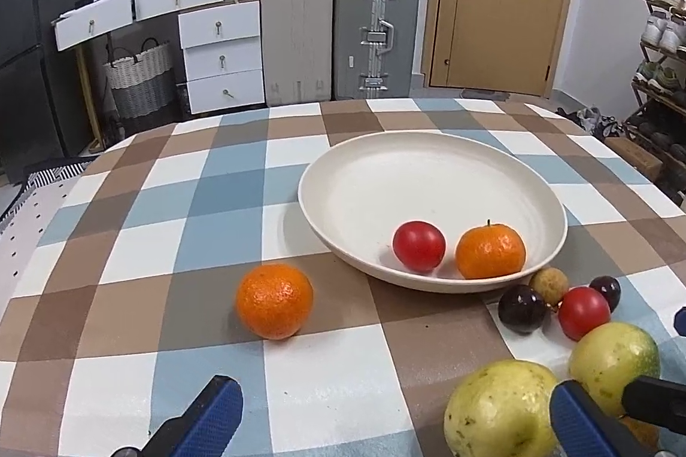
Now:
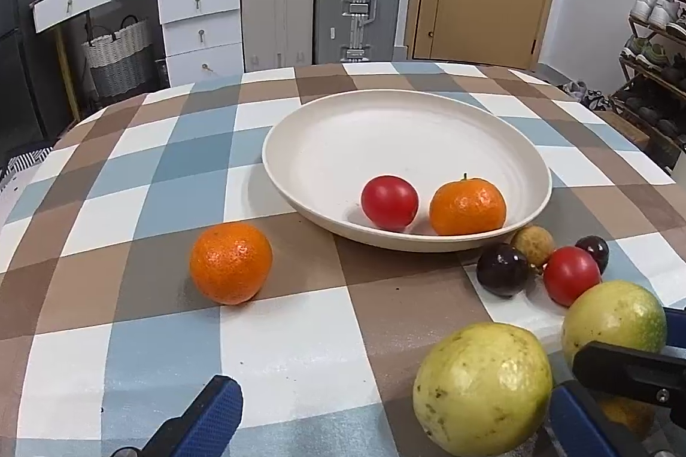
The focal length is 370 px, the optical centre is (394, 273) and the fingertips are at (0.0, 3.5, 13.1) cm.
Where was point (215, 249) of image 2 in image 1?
[263, 289]
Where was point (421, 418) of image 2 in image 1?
[451, 443]
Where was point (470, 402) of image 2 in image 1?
[494, 429]
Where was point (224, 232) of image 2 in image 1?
[270, 274]
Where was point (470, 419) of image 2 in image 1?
[494, 444]
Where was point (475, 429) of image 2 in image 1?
[498, 452]
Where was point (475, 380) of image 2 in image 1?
[500, 411]
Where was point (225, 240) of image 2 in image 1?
[271, 282]
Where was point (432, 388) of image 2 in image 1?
[462, 417]
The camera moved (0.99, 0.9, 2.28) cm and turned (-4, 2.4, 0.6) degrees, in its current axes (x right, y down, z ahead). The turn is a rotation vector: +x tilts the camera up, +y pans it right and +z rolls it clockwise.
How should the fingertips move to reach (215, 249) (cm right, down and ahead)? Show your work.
Match in image 1: (263, 289)
Lens distortion: too large to triangulate
Depth by eye ≈ 18.1 cm
Right of the camera ≈ -9.6 cm
Down from the camera ≈ -1.3 cm
From the fingertips = (right, down, depth) - fingertips = (-9.6, -1.3, 18.1) - (0.0, 3.5, 13.1) = (-9.6, -4.8, 5.0) cm
Is that point where the fingertips would close? no
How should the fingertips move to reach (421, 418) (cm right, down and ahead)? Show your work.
Match in image 1: (451, 443)
Lens distortion: too large to triangulate
Depth by eye ≈ 14.2 cm
Right of the camera ≈ 1.1 cm
Down from the camera ≈ 5.9 cm
From the fingertips = (right, down, depth) - fingertips = (1.1, 5.9, 14.2) - (0.0, 3.5, 13.1) = (1.1, 2.4, 1.1) cm
Is that point where the fingertips would close? no
